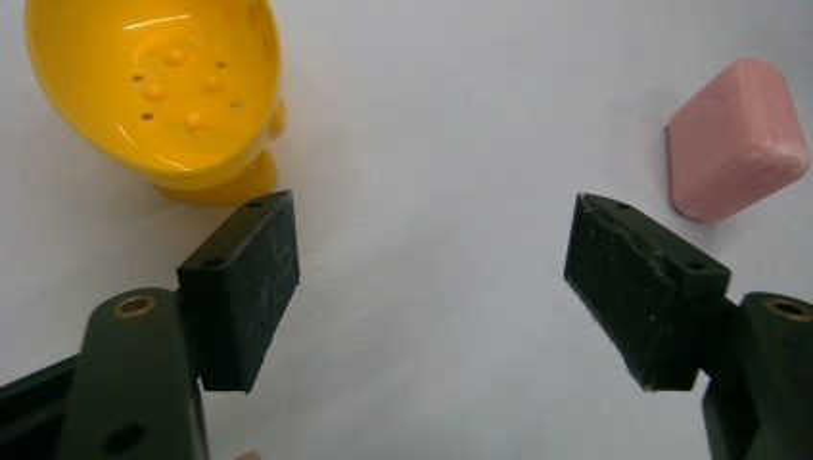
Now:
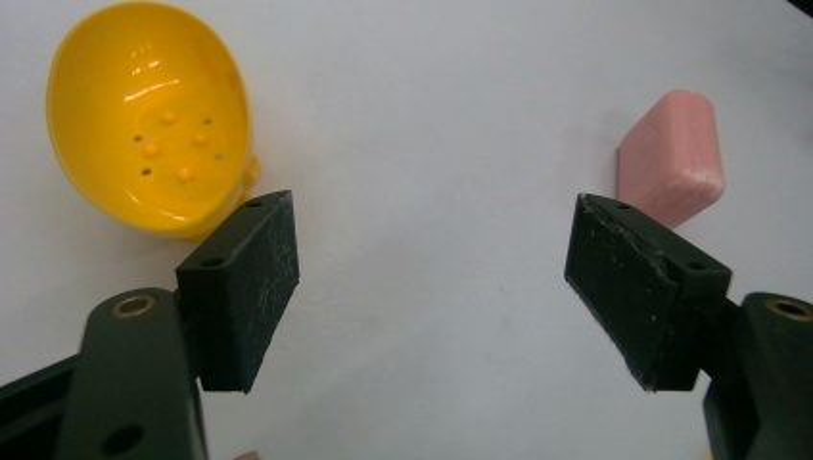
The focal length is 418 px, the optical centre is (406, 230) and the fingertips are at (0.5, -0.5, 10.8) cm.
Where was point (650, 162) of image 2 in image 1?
[717, 135]
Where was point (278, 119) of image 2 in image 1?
[299, 75]
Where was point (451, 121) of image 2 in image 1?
[487, 91]
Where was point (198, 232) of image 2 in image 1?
[207, 186]
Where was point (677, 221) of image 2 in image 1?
[749, 200]
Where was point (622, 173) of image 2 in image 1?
[675, 152]
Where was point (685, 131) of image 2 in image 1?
[761, 101]
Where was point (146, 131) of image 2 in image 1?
[148, 70]
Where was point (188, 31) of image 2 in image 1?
out of view
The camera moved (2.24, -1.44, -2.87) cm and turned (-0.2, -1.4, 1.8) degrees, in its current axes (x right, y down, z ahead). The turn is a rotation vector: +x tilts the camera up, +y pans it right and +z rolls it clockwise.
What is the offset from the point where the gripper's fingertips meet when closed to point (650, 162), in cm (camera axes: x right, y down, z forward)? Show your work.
In image 1: (717, 135)
Lens distortion: small
Corrected for the turn = (717, 135) rotated by (0.2, 1.4, -1.8) degrees = (730, 122)
Parallax in x = 730 - 650 = 80 px
Pixels from centre = 730 - 406 = 324 px
Depth = (focal length · move right - pixels from centre · move ahead) / parallax = (418 · 2.24 - 324 · (-2.87)) / 80 = (936.32 - (-929.88)) / 80 = 1866.2 / 80 = 23.3 cm
Right of the camera ≈ 13.7 cm
Down from the camera ≈ -3.9 cm
From the fingertips = (right, down, depth) - fingertips = (13.7, -3.9, 23.3) - (0.5, -0.5, 10.8) = (13.2, -3.4, 12.5) cm
Between the fingers? no
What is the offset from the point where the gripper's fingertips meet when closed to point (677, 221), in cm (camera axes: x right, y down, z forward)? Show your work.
In image 1: (749, 200)
Lens distortion: small
Corrected for the turn = (749, 200) rotated by (0.2, 1.4, -1.8) degrees = (765, 187)
Parallax in x = 765 - 677 = 88 px
Pixels from centre = 765 - 406 = 359 px
Depth = (focal length · move right - pixels from centre · move ahead) / parallax = (418 · 2.24 - 359 · (-2.87)) / 88 = (936.32 - (-1030.33)) / 88 = 1966.65 / 88 = 22.3 cm
Right of the camera ≈ 14.6 cm
Down from the camera ≈ -0.5 cm
From the fingertips = (right, down, depth) - fingertips = (14.6, -0.5, 22.3) - (0.5, -0.5, 10.8) = (14.1, 0.0, 11.5) cm
Between the fingers? no
